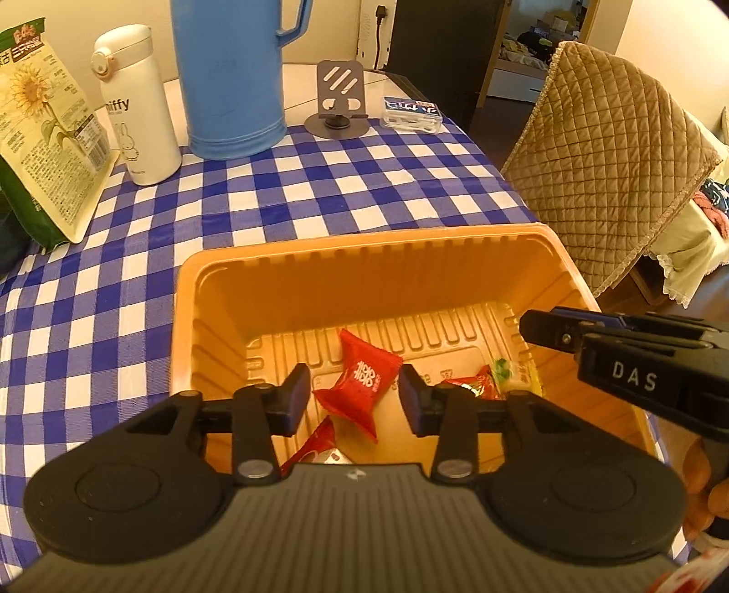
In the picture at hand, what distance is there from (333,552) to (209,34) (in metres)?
0.385

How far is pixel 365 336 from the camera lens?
24.3 centimetres

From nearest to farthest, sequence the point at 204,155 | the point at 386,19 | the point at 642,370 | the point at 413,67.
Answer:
the point at 642,370
the point at 204,155
the point at 386,19
the point at 413,67

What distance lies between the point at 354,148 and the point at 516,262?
0.797ft

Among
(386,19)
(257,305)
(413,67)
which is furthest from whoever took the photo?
(413,67)

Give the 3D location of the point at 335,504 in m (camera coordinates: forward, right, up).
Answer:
(0.051, -0.004, -0.038)

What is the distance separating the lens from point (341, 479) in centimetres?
5.8

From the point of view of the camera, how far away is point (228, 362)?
0.197m

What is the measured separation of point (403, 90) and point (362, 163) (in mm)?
279

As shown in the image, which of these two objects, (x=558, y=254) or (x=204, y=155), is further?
(x=204, y=155)

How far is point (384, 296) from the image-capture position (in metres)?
0.239

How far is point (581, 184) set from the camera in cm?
60.3

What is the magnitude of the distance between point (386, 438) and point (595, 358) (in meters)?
0.138

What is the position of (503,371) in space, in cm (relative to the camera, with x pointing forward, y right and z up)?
(22.2, 10.5, -5.9)

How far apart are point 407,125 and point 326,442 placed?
406mm

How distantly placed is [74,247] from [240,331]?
0.234m

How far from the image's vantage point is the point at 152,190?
0.320m

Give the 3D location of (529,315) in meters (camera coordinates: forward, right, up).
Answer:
(0.177, 0.100, -0.015)

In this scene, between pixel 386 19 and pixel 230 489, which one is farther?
pixel 386 19

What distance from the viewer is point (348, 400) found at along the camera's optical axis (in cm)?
18.5

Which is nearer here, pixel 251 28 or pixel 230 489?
pixel 230 489

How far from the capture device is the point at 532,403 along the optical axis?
85 millimetres

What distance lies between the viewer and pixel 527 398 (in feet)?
0.290
